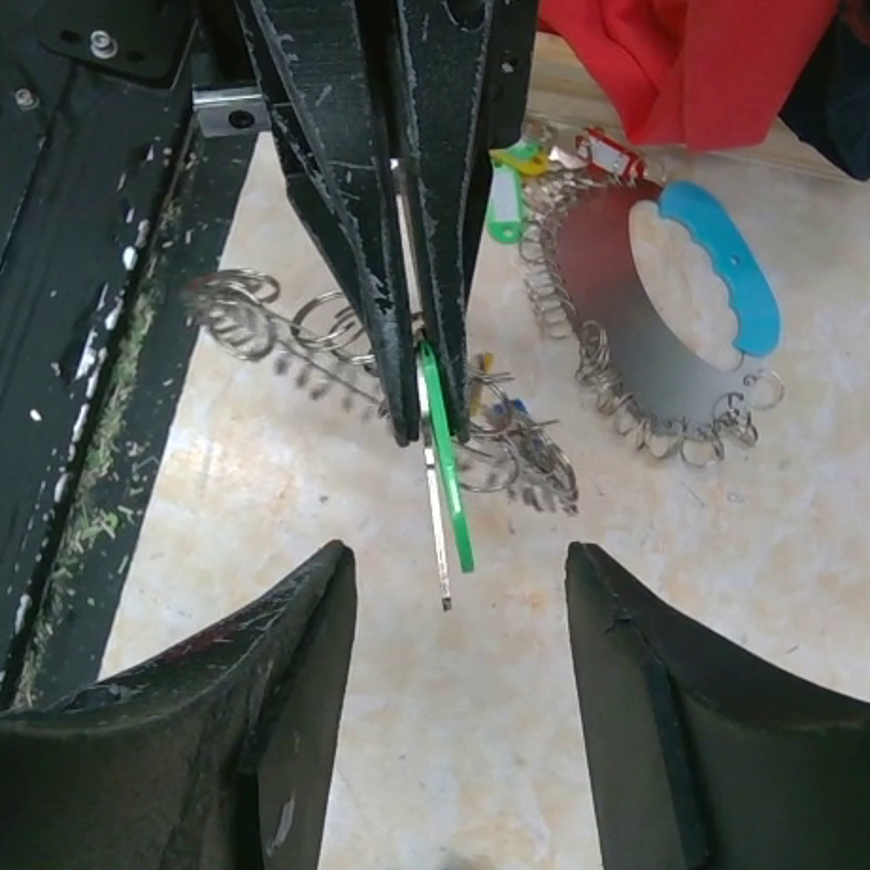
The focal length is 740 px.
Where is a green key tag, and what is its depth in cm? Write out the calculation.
Pixel: (504, 221)
Edge pixels: (505, 167), (505, 244)
Span in the image = 244 - 167 = 77 px
Actual span ~ 4.5 cm
Depth = focal length * actual span / span in the image = 740 * 4.5 / 77 = 43.2 cm
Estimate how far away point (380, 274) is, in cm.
13.8
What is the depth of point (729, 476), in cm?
42.5
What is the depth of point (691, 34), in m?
0.316
